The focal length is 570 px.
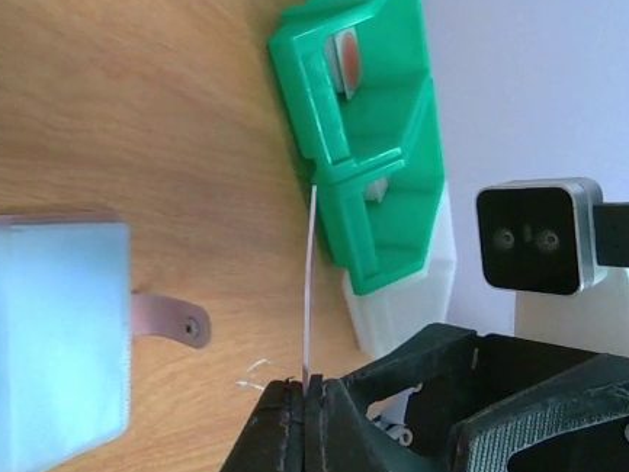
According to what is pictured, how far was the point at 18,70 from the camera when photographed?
0.21 meters

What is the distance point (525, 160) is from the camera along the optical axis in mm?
734

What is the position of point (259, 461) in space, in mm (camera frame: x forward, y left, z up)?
(68, 7, -26)

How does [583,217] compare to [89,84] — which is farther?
[89,84]

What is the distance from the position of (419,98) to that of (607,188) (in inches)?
13.31

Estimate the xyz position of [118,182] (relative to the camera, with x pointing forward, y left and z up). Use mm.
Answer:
(269, 94, 26)

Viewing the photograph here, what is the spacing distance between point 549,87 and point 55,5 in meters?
0.66

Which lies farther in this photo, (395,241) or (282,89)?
(395,241)

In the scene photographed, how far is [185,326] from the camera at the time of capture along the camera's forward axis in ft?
0.86

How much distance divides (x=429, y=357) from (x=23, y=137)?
0.18 meters

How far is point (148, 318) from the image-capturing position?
0.28 m

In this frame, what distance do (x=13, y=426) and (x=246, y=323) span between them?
187 mm

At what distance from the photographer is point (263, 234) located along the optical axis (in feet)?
1.32

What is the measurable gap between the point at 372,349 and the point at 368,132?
0.22m

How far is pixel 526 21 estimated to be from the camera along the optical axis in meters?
0.75

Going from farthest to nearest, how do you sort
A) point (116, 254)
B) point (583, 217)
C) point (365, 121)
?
point (365, 121) → point (116, 254) → point (583, 217)

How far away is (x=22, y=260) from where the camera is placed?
0.20 meters

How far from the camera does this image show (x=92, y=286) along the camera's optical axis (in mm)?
233

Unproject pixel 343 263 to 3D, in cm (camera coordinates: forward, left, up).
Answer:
(50.1, -2.5, -2.4)

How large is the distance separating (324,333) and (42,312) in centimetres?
32.6

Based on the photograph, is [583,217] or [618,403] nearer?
[618,403]

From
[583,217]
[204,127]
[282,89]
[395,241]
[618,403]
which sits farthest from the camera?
[395,241]

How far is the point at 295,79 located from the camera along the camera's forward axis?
389mm
